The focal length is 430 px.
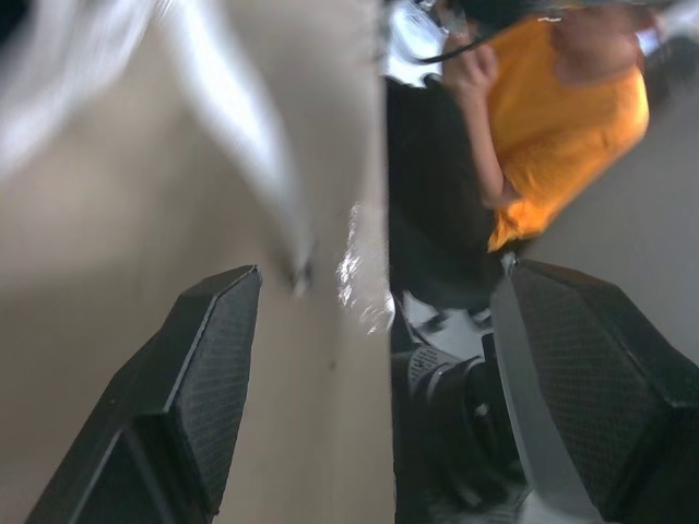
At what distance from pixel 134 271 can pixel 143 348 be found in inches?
2.66

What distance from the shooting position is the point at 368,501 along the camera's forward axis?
0.131 m

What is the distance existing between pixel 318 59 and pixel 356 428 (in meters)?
0.248

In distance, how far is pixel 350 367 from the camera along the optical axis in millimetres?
158

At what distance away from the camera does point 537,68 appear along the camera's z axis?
99.8 centimetres

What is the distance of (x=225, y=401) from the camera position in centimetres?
7.6

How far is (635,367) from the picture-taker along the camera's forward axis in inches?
2.45

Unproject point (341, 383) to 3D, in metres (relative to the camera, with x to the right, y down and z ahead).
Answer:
(-0.004, 0.043, 0.151)

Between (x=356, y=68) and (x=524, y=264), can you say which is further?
(x=356, y=68)

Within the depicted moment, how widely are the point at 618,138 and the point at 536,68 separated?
9.77 inches

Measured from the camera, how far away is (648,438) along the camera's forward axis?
0.060 meters

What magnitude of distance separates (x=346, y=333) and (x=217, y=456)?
9.7 cm

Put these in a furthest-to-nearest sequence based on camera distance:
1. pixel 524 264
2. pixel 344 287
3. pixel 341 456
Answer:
pixel 344 287, pixel 341 456, pixel 524 264

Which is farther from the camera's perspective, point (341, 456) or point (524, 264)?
point (341, 456)

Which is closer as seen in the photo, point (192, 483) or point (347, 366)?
point (192, 483)

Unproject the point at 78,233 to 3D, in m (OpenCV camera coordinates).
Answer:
(-0.077, -0.008, 0.121)

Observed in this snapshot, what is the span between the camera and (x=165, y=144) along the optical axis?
0.158 metres

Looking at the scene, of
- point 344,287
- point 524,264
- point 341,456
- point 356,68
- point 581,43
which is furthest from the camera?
point 581,43

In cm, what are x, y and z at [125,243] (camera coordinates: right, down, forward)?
(-6.8, -0.5, 12.8)

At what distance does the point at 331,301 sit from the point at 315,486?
6.9cm

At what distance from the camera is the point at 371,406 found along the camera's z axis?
154 millimetres

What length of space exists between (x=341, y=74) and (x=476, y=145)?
72.6 centimetres

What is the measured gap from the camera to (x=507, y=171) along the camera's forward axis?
40.60 inches
